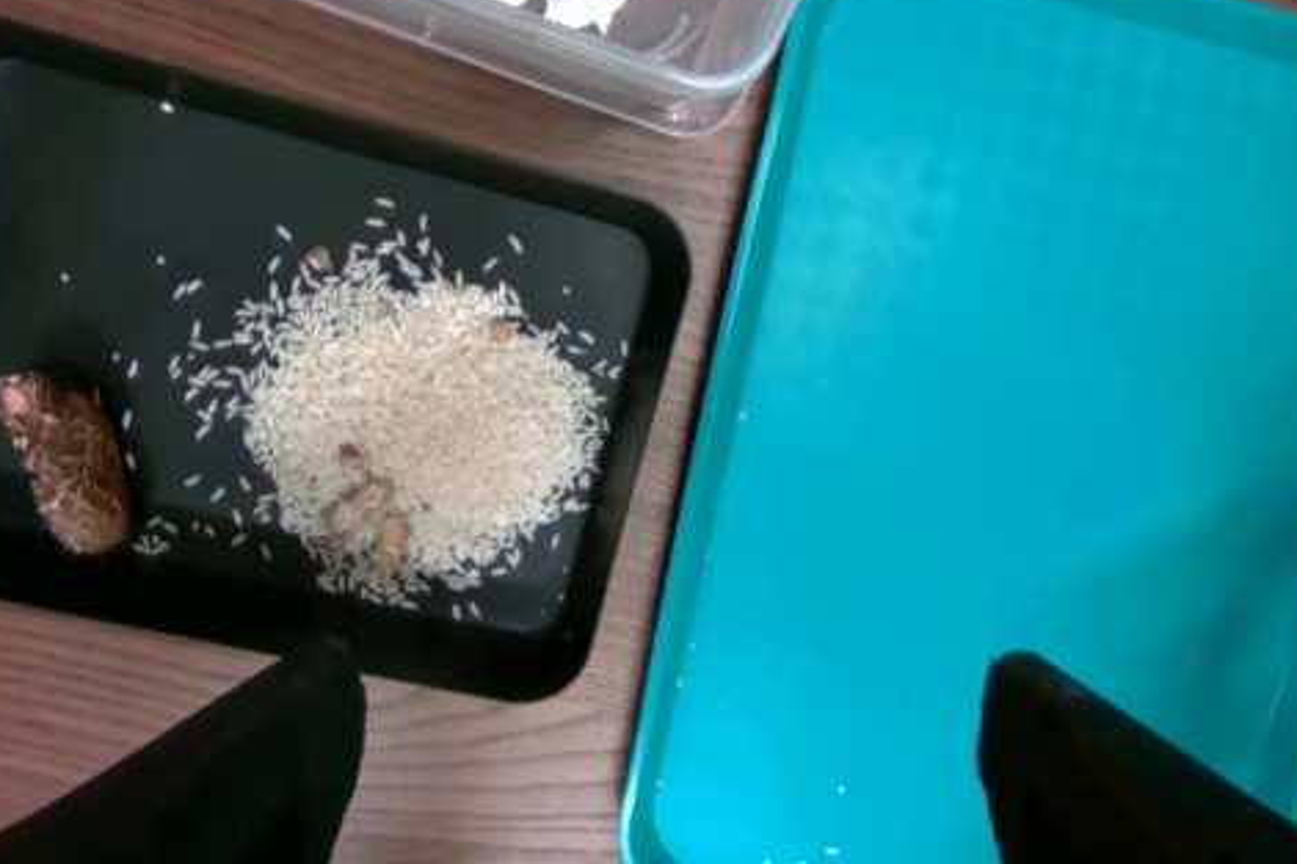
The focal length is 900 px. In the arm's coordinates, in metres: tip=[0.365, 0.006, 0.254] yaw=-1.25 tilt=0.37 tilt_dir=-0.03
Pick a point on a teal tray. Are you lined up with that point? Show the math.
Teal tray: at (1119, 205)
Where the gripper would land: (586, 387)
Offset right in the picture ≈ 0.219 m
Offset up in the picture ≈ 0.075 m
Picture right, in the arm's axes = (cos(yaw), sin(yaw)) = (cos(-1.25), sin(-1.25)) = (0.315, -0.949)
Picture up, in the arm's axes = (-sin(yaw), cos(yaw)) = (0.949, 0.315)
Move = offset right × picture right + offset up × picture up = 0.219 × (0.315, -0.949) + 0.075 × (0.949, 0.315) = (0.140, -0.184) m
Target = tip + move = (0.365, 0.006) + (0.140, -0.184) = (0.505, -0.178) m
Length of the move = √(0.140² + (-0.184)²) = 0.231 m
Lined up (within 0.02 m)? 0.231 ≥ 0.02, so no
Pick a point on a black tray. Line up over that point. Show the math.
Black tray: at (45, 158)
Where the gripper would land: (586, 387)
Offset right in the picture ≈ -0.192 m
Offset up in the picture ≈ 0.083 m
Picture right, in the arm's axes = (cos(yaw), sin(yaw)) = (cos(-1.25), sin(-1.25)) = (0.315, -0.949)
Picture up, in the arm's axes = (-sin(yaw), cos(yaw)) = (0.949, 0.315)
Move = offset right × picture right + offset up × picture up = -0.192 × (0.315, -0.949) + 0.083 × (0.949, 0.315) = (0.018, 0.208) m
Target = tip + move = (0.365, 0.006) + (0.018, 0.208) = (0.383, 0.214) m
Length of the move = √(0.018² + 0.208²) = 0.209 m
Lined up before the move (within 0.02 m)? 0.209 ≥ 0.02, so no
